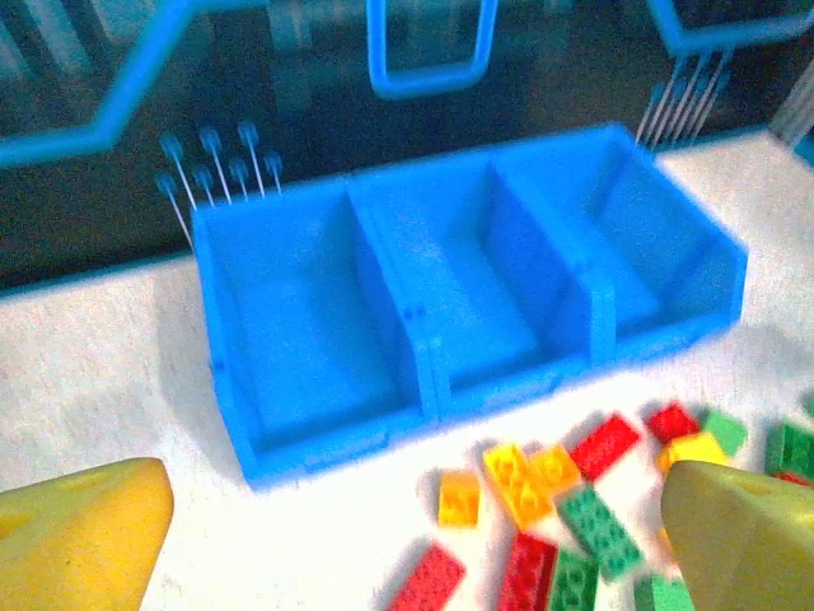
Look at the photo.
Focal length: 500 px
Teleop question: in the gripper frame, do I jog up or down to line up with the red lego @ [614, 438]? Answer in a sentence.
For pointing at the red lego @ [614, 438], the required vertical shift in the tool frame is down.
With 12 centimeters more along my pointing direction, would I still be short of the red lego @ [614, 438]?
Yes
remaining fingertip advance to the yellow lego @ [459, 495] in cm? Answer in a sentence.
The approach-axis offset between the TCP and the yellow lego @ [459, 495] is 21.5 centimeters.
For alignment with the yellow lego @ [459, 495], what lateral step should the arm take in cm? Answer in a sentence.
The left/right displacement of the yellow lego @ [459, 495] relative to the tool tip is 3.7 centimeters right.
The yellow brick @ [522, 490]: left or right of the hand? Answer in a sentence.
Measured against the claw, the yellow brick @ [522, 490] lies right.
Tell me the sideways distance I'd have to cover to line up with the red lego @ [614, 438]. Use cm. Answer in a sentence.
Laterally, the red lego @ [614, 438] lies away from the gripper tips by 17.3 centimeters right.
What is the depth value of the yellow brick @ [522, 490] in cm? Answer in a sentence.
In this image, the depth of the yellow brick @ [522, 490] is roughly 39.5 centimeters.
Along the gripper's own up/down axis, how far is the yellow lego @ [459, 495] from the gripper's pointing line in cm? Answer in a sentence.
In the eye-in-hand camera, the up/down gap between the gripper's aim and the yellow lego @ [459, 495] is 24.1 centimeters down.
